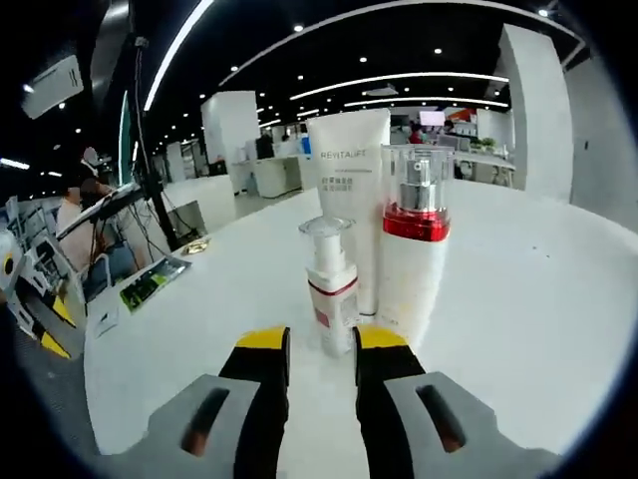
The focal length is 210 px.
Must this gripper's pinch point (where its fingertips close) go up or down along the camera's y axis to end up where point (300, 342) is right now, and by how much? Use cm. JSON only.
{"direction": "down", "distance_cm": 4.9}

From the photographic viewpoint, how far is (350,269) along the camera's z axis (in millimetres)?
135

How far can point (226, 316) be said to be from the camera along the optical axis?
225 millimetres

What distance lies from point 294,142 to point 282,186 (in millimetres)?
859

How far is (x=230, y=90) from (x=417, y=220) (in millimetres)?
5368

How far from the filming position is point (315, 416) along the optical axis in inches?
4.56

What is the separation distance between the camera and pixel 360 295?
155 millimetres

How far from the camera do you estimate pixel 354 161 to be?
119 mm

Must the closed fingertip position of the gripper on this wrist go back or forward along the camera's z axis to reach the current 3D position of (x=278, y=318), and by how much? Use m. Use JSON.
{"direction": "forward", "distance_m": 0.091}

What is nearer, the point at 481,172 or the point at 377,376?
the point at 377,376

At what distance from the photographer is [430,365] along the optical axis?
0.454 ft

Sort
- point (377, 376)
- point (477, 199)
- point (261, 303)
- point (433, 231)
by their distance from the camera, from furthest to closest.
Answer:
point (477, 199), point (261, 303), point (433, 231), point (377, 376)

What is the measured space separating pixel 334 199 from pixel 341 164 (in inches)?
0.91

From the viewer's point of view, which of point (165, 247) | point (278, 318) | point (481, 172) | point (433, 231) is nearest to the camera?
point (433, 231)

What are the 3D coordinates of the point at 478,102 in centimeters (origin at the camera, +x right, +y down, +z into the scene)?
(431.4, -365.3, 367.8)

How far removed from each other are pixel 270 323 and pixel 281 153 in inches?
135.09

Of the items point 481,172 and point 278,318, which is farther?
point 481,172

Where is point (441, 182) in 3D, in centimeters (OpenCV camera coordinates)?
(6.0, -2.7, 9.1)

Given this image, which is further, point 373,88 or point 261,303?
point 373,88

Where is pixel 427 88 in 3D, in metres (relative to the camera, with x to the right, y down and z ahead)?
(2.939, -4.063, 4.224)

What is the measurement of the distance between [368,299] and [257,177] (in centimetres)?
389.7

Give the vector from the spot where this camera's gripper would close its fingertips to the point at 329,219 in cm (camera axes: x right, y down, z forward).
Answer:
(-0.6, -6.6, 0.9)

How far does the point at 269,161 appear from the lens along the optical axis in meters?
3.410

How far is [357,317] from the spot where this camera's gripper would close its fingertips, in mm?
31

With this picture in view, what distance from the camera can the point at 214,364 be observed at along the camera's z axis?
0.531 ft

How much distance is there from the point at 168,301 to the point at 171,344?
0.316 feet

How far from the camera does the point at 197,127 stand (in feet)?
13.983
